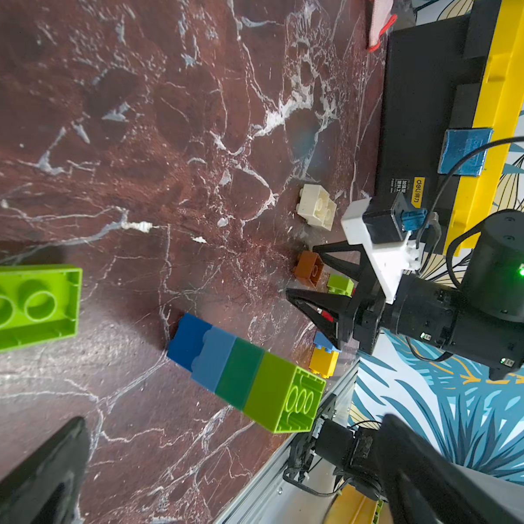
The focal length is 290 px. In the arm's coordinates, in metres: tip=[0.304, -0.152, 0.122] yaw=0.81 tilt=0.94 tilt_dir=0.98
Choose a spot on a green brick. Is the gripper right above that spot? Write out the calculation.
Green brick: at (284, 399)
Spot straight below the gripper: (73, 323)
Gap right in the picture: about 0.047 m
Gap up in the picture: about -0.027 m
Picture right, in the arm's axes = (cos(yaw), sin(yaw)) = (cos(0.81), sin(0.81)) = (0.689, 0.724)
Picture up, in the arm's axes = (-sin(yaw), cos(yaw)) = (-0.724, 0.689)
Move = gap right * picture right + gap up * picture up = 0.047 * (0.689, 0.724) + (-0.027) * (-0.724, 0.689) = (0.052, 0.015) m
Goal = tip + move = (0.304, -0.152) + (0.052, 0.015) = (0.356, -0.137) m
Distance to move = sqrt(0.052^2 + 0.015^2) = 0.054 m
Lined up (within 0.02 m)? 0.054 >= 0.02, so no
